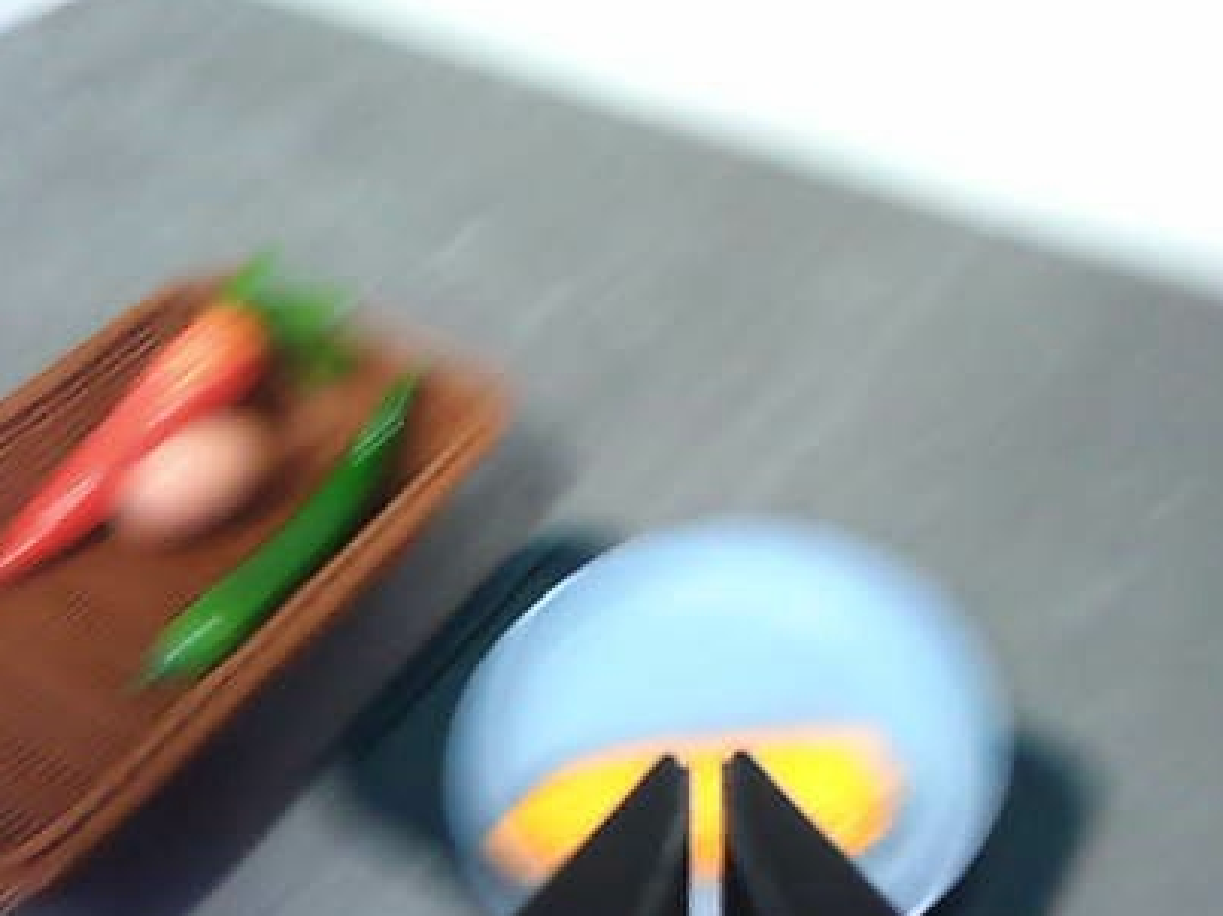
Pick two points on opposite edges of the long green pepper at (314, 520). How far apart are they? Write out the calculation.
True size: about 14.8 cm
Endpoints: (168, 677), (402, 427)
Size in the image = sqrt((402 - 168)^2 + (677 - 427)^2) = 342 px
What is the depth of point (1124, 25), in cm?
71.1
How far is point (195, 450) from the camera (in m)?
0.581
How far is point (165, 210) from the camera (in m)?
0.795
